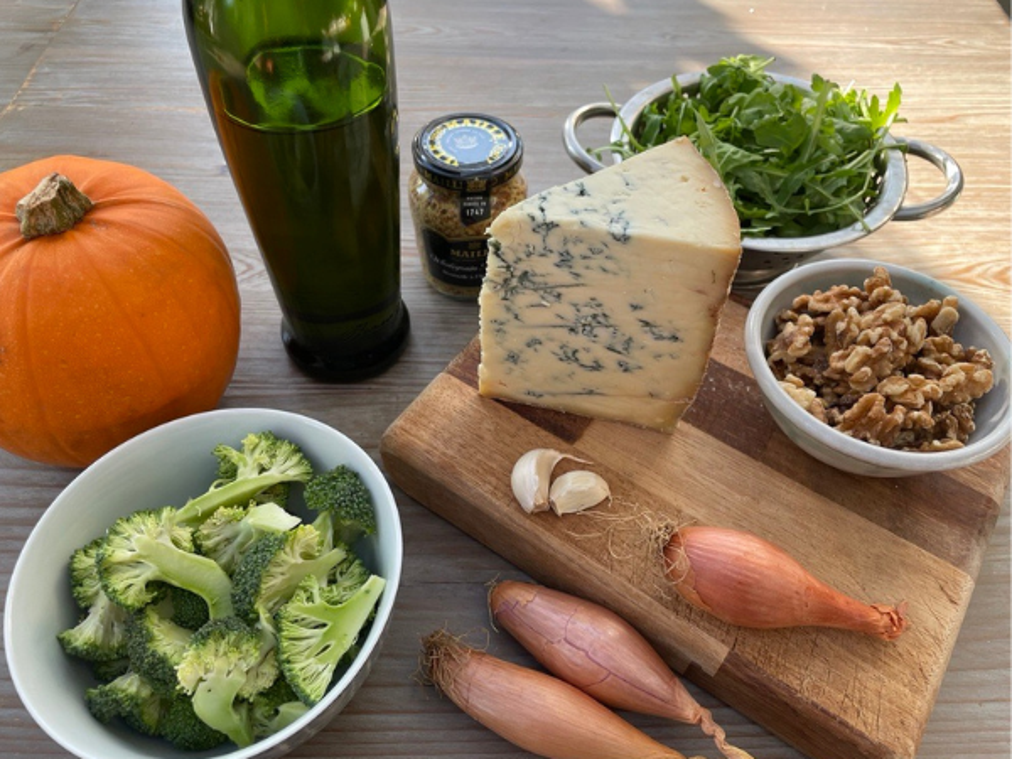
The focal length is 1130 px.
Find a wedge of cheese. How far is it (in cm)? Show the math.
Position in the image: (611, 290)
Edges: (520, 402), (709, 166)
Apparent size = √((709 − 520)² + (402 − 166)²) = 302 px
Real size ≈ 14.7 cm
Depth = focal length × real size / apparent size = 1130 × 14.7 / 302 = 55.0 cm
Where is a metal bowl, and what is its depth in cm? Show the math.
Position in the image: (783, 248)
Edges: (564, 134), (945, 208)
Apparent size = √((945 − 564)² + (208 − 134)²) = 388 px
Real size ≈ 22.3 cm
Depth = focal length × real size / apparent size = 1130 × 22.3 / 388 = 64.9 cm
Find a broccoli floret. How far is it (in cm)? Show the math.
Position in the image: (248, 474)
Edges: (177, 515), (297, 446)
Apparent size = √((297 − 177)² + (515 − 446)²) = 138 px
Real size ≈ 6.5 cm
Depth = focal length × real size / apparent size = 1130 × 6.5 / 138 = 53.2 cm
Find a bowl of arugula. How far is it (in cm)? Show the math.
Position in the image: (780, 157)
Edges: (570, 113), (952, 201)
Apparent size = √((952 − 570)² + (201 − 113)²) = 392 px
Real size ≈ 23.1 cm
Depth = focal length × real size / apparent size = 1130 × 23.1 / 392 = 66.6 cm
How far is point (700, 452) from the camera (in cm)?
58.8
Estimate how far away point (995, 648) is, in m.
0.55
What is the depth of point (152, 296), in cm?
53.1
